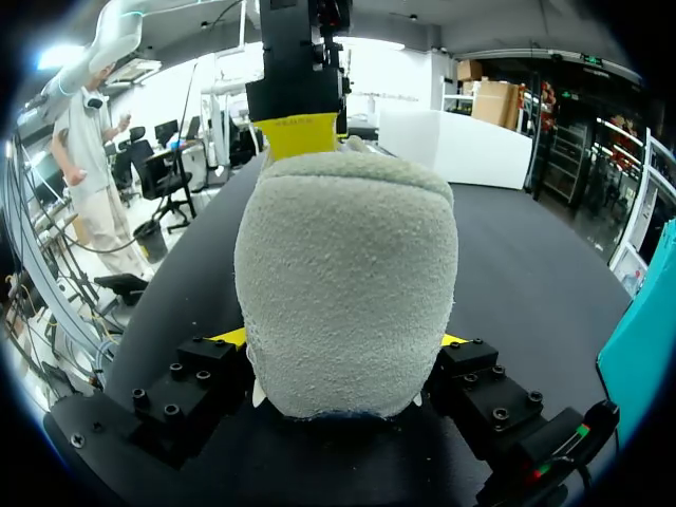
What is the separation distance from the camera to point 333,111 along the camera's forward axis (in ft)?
0.212

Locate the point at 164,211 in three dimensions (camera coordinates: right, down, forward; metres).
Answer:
(-1.776, -0.374, 1.752)

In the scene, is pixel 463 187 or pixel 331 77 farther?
pixel 463 187

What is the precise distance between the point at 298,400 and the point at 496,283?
19.7cm

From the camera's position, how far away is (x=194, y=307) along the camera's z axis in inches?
5.84

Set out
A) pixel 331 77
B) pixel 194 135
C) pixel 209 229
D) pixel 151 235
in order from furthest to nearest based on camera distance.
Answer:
pixel 194 135, pixel 151 235, pixel 209 229, pixel 331 77

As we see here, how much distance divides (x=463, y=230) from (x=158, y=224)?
1.871 metres

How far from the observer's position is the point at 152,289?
6.26 inches

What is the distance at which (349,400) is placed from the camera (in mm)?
61

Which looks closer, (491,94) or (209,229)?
(209,229)

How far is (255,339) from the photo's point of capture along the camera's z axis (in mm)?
64

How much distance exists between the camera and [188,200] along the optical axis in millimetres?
1562

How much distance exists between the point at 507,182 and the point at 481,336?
1.548ft

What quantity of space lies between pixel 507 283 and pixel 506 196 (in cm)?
31.6

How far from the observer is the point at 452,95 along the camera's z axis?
10.935ft

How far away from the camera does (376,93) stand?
3.221 metres

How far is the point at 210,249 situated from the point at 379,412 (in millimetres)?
221

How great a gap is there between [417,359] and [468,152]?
0.443 metres

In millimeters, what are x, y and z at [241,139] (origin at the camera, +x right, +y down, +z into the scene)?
(-1813, -2025, 3544)

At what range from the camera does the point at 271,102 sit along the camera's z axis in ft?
0.201

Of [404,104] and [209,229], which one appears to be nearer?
[209,229]

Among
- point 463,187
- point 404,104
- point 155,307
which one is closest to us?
point 155,307

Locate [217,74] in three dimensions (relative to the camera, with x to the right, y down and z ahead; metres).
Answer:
(-1.002, -1.435, 1.217)
